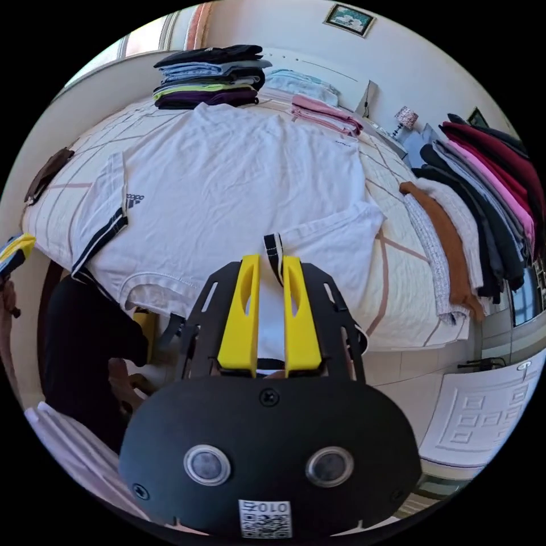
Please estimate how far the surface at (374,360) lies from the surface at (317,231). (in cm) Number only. 100.5
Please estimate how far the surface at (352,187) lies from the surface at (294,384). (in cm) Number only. 35.3
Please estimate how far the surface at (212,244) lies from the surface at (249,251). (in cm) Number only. 4.6
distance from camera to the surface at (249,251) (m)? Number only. 0.188
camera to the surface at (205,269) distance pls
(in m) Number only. 0.180
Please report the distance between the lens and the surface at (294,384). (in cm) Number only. 4.8
